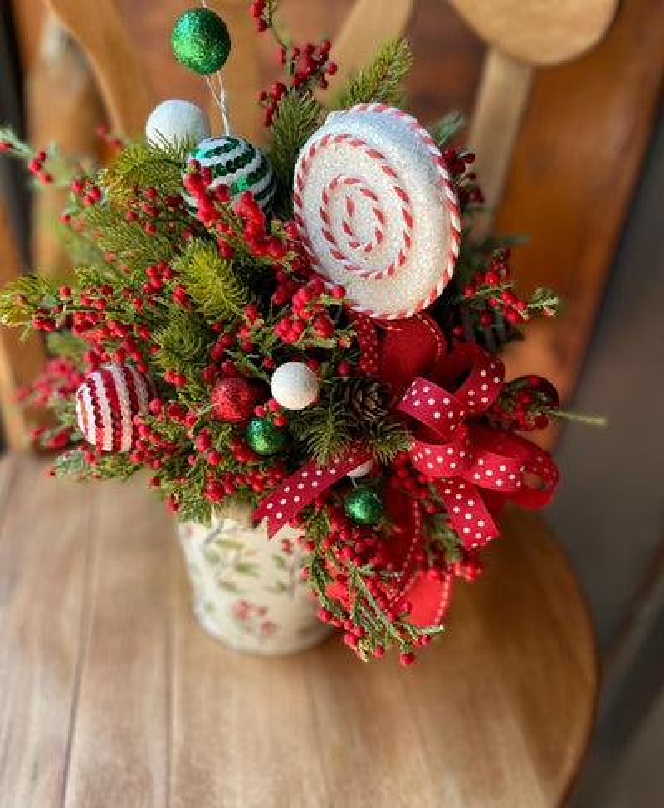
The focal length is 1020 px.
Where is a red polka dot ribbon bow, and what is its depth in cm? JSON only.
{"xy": [472, 443], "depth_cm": 64.6}
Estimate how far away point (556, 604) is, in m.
0.85
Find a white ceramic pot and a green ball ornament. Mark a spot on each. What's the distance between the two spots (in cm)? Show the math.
White ceramic pot: pixel (251, 586), depth ≈ 74.7 cm
Green ball ornament: pixel (234, 170), depth ≈ 62.1 cm
Difference in the image plane ≈ 27.7 cm
Depth difference = 74.7 − 62.1 = 12.6 cm
Distance = √(difference in the image plane² + depth difference²) = √(27.7² + 12.6²) = 30.4 cm
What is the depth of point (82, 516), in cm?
91.2
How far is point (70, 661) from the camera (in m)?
0.78
